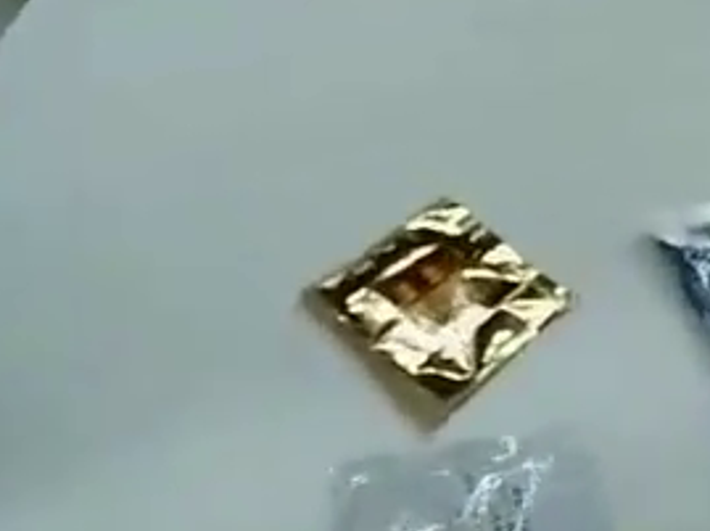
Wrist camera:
**Question:** What is the distance between the round white table at column 196, row 70 and the crinkled gold foil packet at column 439, row 297, measured point to point? Use centimeters.
**Answer:** 21.2 cm

**Question:** What is the distance between the point at column 339, row 492 and the point at column 373, row 400, measured point to point? Use centimeters.
**Answer:** 2.9 cm

**Question:** What is the distance between the point at column 600, row 188 and the point at column 579, row 421, measured point to point? Use centimeters.
**Answer:** 9.6 cm

